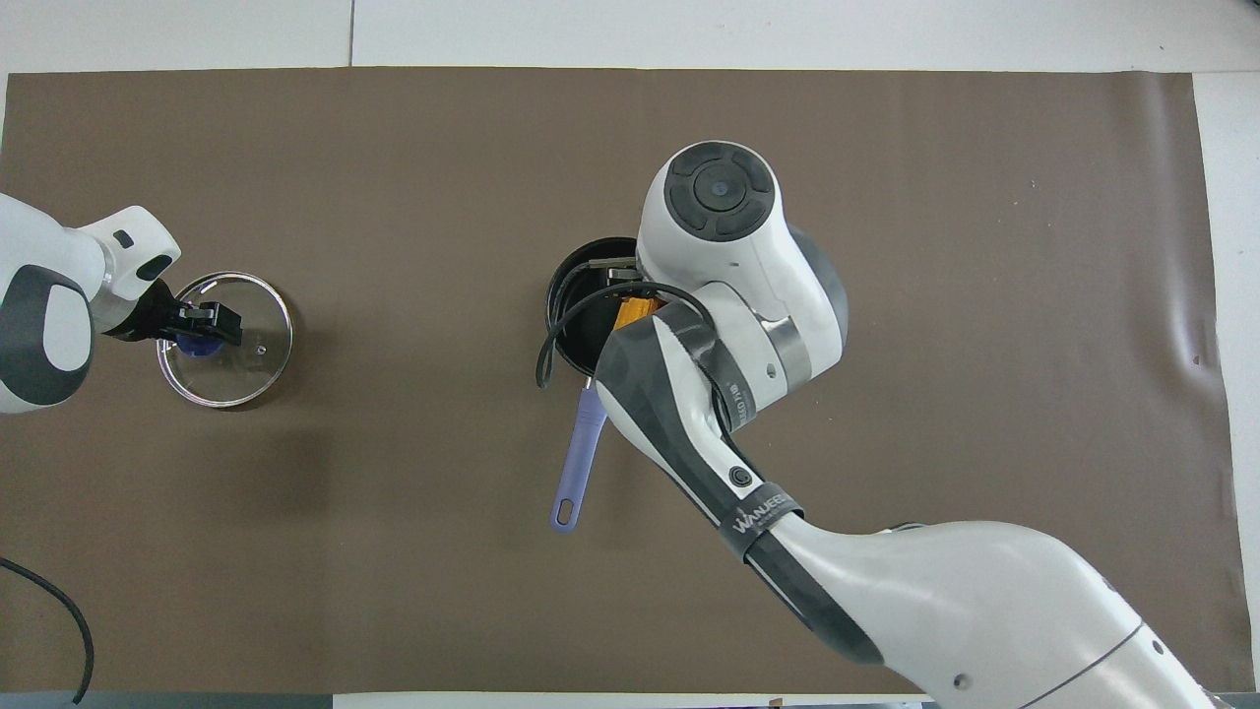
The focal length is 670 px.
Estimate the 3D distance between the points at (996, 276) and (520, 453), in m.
0.652
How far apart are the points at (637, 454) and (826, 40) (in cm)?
60.8
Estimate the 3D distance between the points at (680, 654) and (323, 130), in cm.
80.8
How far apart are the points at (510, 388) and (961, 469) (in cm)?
57.3
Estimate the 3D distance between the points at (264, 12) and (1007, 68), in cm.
100.3
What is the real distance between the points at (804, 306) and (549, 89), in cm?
59.6
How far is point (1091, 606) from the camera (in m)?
0.326
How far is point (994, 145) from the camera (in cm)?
88.4
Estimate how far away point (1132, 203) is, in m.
0.880
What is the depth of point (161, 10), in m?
0.919
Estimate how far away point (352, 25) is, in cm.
91.0
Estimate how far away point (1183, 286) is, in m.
0.862
